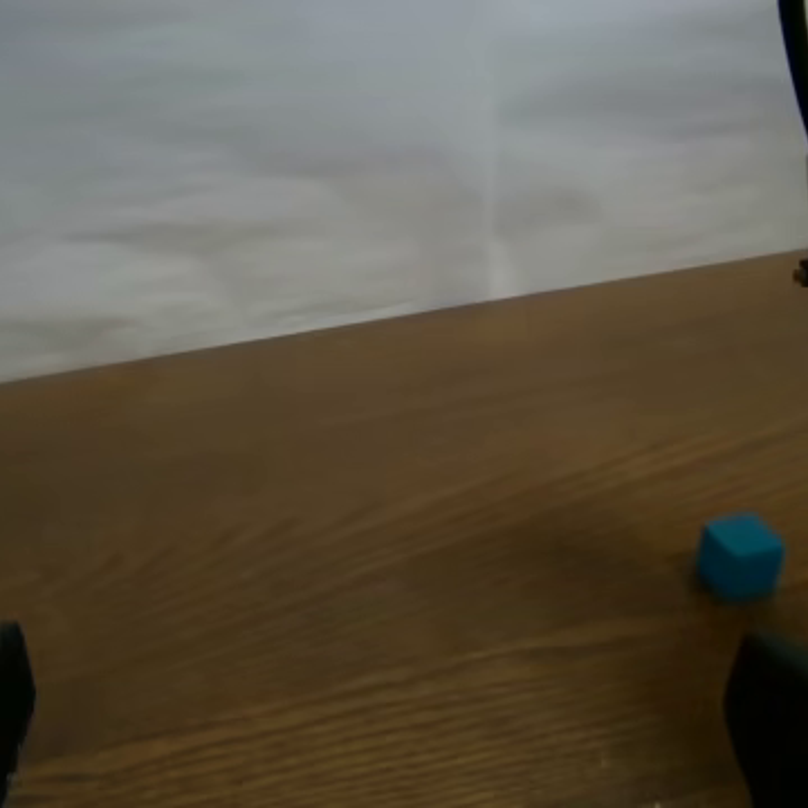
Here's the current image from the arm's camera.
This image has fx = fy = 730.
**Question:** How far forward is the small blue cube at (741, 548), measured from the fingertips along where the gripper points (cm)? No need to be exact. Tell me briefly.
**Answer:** 20cm along the approach axis.

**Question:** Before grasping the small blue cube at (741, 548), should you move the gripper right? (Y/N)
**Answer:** Y

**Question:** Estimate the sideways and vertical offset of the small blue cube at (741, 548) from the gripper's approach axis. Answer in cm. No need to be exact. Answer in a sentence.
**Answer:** It's 16cm to the right and 13cm down.

